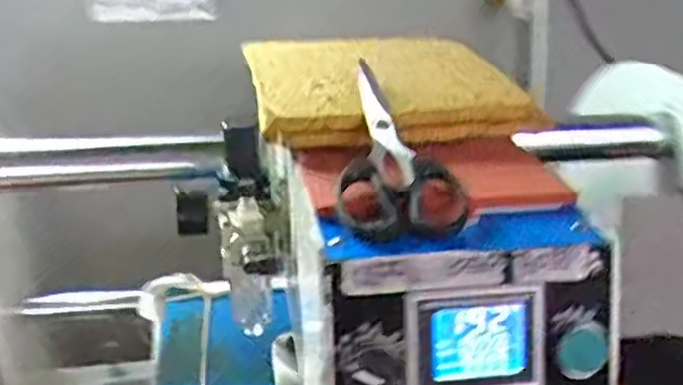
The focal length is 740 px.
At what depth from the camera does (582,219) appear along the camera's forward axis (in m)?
0.399

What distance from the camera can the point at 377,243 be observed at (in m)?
0.385

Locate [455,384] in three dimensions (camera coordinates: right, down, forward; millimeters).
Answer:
(59, 99, 380)

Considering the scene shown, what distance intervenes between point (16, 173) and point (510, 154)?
45.6 cm

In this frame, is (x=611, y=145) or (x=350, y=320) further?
(x=611, y=145)

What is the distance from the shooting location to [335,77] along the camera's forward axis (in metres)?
0.513

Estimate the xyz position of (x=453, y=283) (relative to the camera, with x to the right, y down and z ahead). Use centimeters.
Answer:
(5.6, 4.6, 37.1)

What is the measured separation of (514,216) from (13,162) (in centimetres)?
48.3

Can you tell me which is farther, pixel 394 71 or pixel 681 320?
pixel 681 320

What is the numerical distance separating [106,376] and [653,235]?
770 millimetres

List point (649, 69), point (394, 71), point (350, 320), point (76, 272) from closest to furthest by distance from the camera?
point (350, 320), point (394, 71), point (649, 69), point (76, 272)

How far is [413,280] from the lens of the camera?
1.211 feet

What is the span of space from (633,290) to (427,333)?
757 mm

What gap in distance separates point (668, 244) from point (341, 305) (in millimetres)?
700

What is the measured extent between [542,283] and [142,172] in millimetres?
415

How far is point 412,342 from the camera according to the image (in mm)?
374

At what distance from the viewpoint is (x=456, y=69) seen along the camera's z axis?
21.61 inches

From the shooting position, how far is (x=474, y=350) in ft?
1.245

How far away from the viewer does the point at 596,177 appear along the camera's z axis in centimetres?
84.4

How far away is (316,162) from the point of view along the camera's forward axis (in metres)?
0.475

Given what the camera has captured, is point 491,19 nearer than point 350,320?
No

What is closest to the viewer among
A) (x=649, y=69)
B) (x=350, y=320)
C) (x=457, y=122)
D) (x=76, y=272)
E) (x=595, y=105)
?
(x=350, y=320)

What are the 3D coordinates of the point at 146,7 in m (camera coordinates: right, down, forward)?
(-0.254, -0.241, 0.959)
